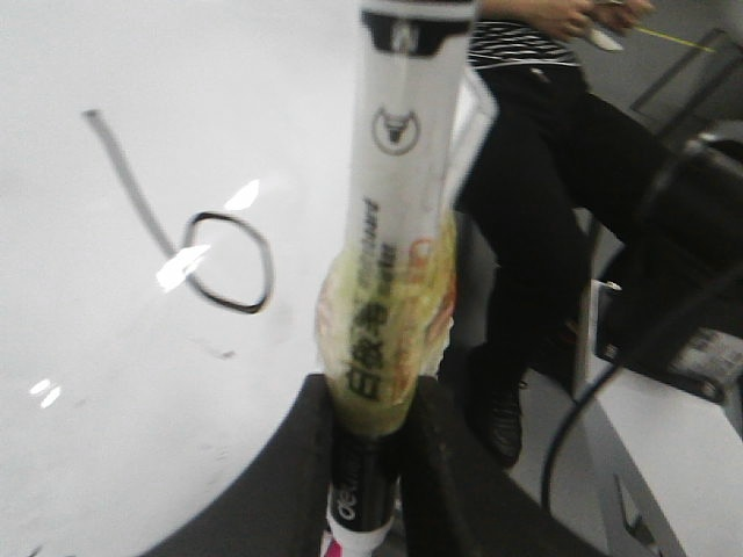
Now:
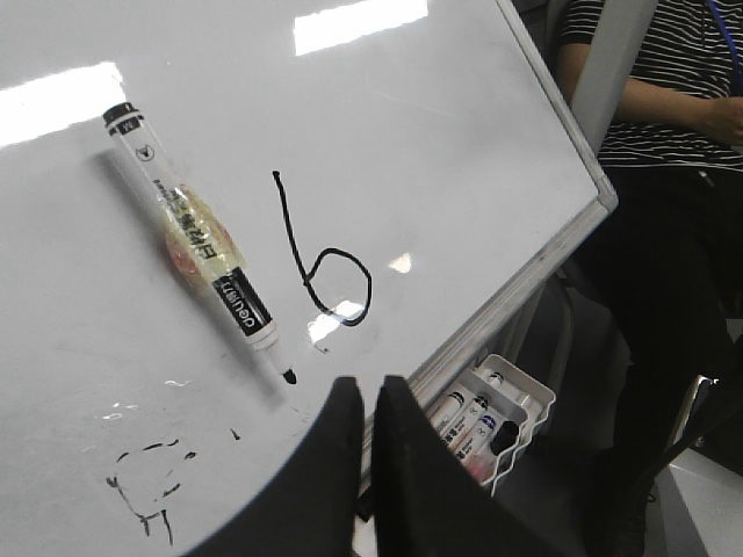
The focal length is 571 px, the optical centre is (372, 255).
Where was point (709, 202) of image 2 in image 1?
[546, 98]
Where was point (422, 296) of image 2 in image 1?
[330, 252]
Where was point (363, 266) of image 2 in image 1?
[253, 229]
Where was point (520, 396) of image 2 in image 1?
hidden
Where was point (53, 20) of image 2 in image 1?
out of view
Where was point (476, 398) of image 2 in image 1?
hidden
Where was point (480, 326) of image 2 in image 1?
hidden
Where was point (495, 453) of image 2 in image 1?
hidden
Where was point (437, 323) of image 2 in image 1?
hidden
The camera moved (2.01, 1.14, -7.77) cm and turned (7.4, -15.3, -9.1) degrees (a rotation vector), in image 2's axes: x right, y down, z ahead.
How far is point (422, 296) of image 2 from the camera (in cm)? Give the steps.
Match in image 1: (330, 252)
Lens distortion: small
Without the rotation = (330, 252) rotated by (-7.4, 15.3, 9.1) degrees = (479, 332)
Disparity in x = 479 − 422 = 57 px
Pixels from centre = 479 − 372 = 107 px
Depth = (focal length × move right − pixels from centre × move ahead) / disparity = (571 × 2.01 − 107 × (-7.77)) / 57 = (1147.71 − (-831.39)) / 57 = 1979.1 / 57 = 34.7 cm
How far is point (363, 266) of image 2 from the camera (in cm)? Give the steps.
Match in image 1: (253, 229)
Lens distortion: small
Without the rotation = (253, 229) rotated by (-7.4, 15.3, 9.1) degrees = (406, 297)
Disparity in x = 406 − 363 = 43 px
Pixels from centre = 406 − 372 = 34 px
Depth = (focal length × move right − pixels from centre × move ahead) / disparity = (571 × 2.01 − 34 × (-7.77)) / 43 = (1147.71 − (-264.18)) / 43 = 1411.89 / 43 = 32.8 cm
